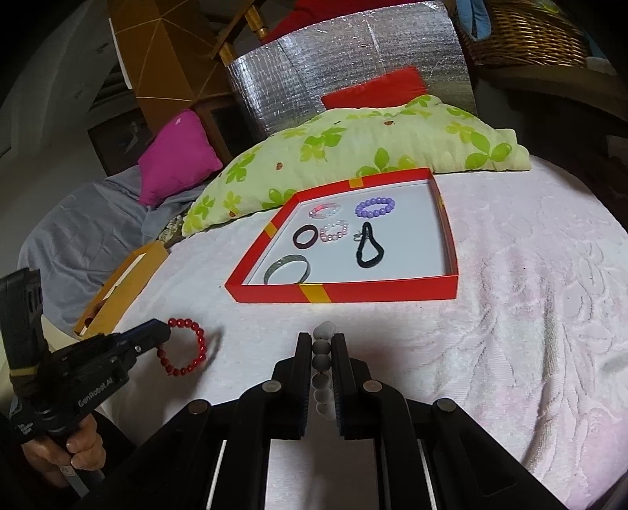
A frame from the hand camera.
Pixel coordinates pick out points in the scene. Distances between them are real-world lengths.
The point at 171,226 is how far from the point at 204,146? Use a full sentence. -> Measured in 3D, the distance from the point at 204,146 to the point at 171,226 is 365 millimeters.
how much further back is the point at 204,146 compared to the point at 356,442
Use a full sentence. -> Along the optical axis, the point at 204,146 lies beyond the point at 356,442 by 625 millimeters.
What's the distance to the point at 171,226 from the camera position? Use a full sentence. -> The photo places the point at 171,226 at a depth of 657 millimeters.
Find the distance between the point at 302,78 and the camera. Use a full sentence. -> The camera is separated from the point at 302,78 by 766 millimeters.
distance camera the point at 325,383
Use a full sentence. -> From where the picture was taken, the point at 325,383 is about 112 millimeters away.
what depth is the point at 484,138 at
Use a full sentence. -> The estimated depth of the point at 484,138 from the camera is 322 millimeters.
